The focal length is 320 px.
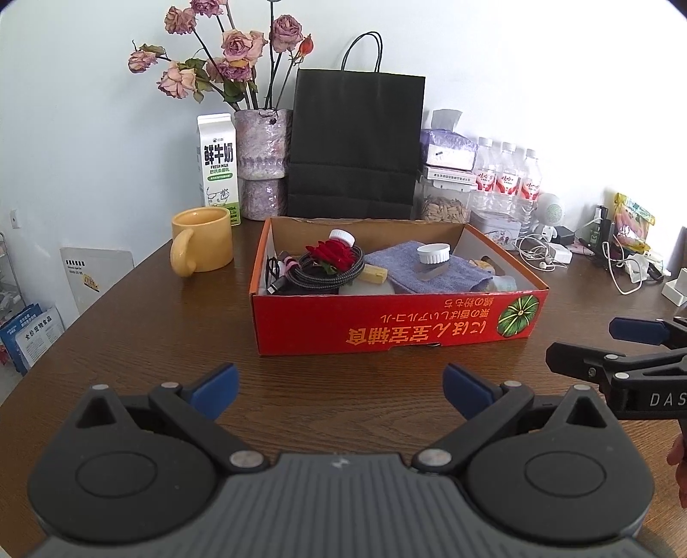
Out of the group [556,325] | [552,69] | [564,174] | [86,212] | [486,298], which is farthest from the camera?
[86,212]

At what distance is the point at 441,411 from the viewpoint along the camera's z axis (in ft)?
0.848

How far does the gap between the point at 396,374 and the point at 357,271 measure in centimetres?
11.7

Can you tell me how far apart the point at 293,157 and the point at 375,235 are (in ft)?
0.847

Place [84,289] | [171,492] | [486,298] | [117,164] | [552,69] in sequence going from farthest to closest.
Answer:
[84,289], [117,164], [552,69], [486,298], [171,492]

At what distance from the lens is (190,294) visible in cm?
40.1

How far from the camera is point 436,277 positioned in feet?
1.182

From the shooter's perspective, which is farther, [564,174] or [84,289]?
[84,289]

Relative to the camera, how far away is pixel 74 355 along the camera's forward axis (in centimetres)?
26.7

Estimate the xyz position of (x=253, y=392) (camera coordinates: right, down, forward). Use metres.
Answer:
(-0.077, 0.094, 0.266)

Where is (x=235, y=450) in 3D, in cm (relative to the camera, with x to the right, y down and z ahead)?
(-2.3, 3.6, 6.1)

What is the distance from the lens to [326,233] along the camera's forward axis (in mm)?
490

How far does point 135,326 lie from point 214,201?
13.54 inches

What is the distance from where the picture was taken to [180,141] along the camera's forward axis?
0.699 meters

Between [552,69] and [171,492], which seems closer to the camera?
[171,492]

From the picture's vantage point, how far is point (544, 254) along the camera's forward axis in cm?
60.0

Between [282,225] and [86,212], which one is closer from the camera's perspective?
[282,225]

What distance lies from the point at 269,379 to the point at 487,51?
789mm

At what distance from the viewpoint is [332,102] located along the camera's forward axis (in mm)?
554

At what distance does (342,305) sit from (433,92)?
1.942ft

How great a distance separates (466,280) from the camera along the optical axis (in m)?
0.345

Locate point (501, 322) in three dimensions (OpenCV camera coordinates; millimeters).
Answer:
(182, 41, 331)

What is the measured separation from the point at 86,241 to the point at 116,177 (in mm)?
309
